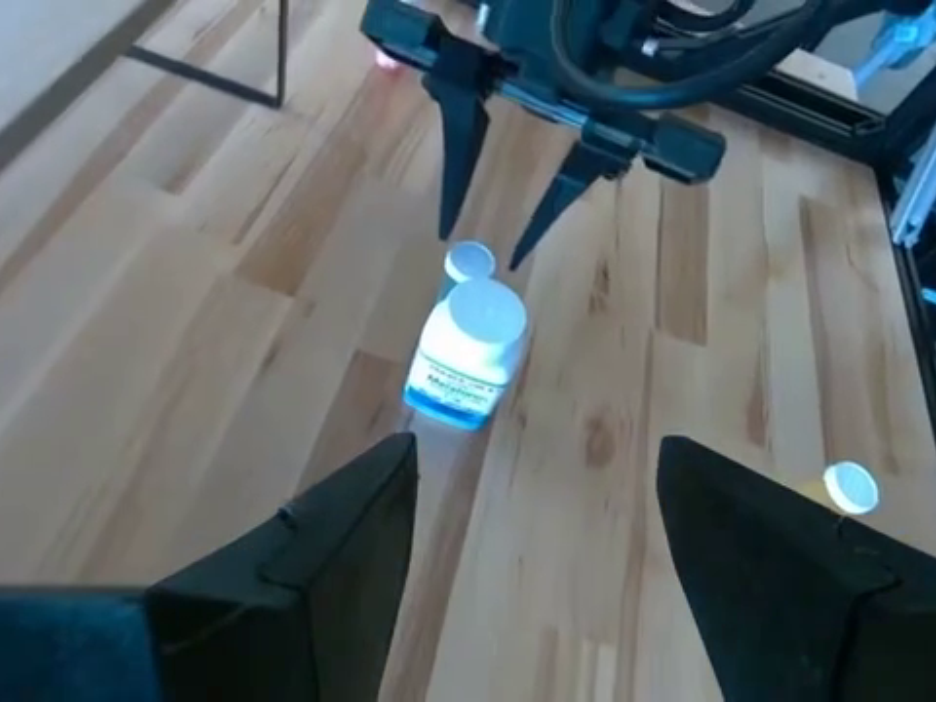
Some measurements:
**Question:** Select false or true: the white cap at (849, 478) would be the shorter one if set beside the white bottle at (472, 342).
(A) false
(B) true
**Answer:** (B) true

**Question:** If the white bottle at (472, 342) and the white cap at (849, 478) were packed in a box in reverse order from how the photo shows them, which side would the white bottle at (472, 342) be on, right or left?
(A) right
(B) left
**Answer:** (A) right

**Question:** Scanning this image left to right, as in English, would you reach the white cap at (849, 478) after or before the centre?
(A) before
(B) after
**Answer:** (B) after

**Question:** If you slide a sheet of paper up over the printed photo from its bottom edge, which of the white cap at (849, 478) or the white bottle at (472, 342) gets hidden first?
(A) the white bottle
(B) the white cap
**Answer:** (B) the white cap

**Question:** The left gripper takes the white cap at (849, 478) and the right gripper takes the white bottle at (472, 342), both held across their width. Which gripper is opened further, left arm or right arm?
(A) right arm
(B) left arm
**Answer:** (A) right arm

